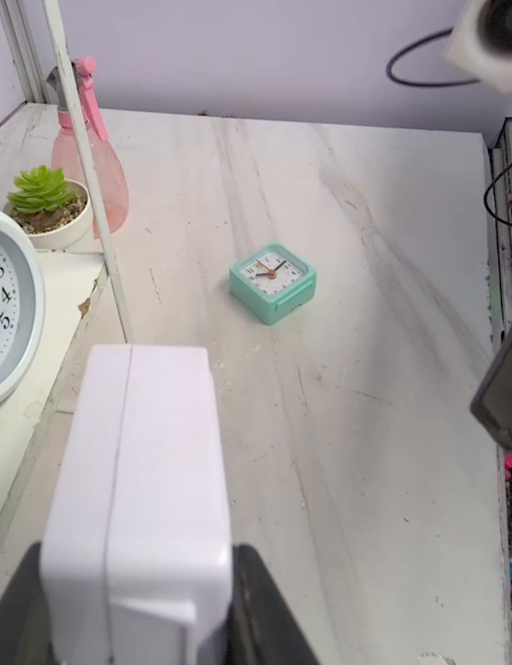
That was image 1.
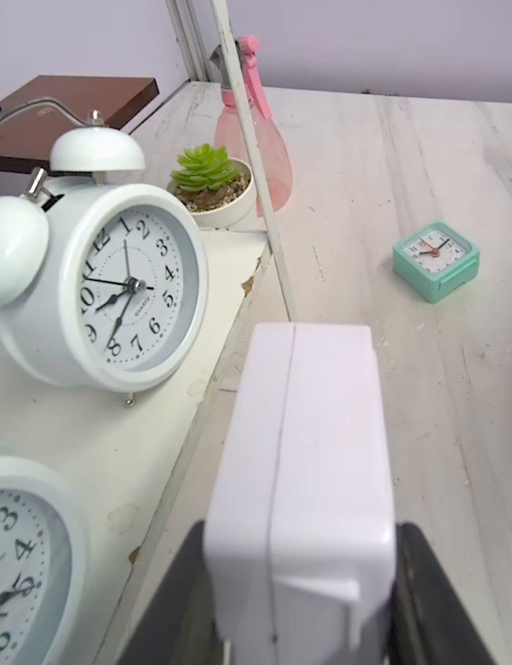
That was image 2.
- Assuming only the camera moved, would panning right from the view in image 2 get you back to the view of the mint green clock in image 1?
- Yes
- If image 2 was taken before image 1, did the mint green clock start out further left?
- No
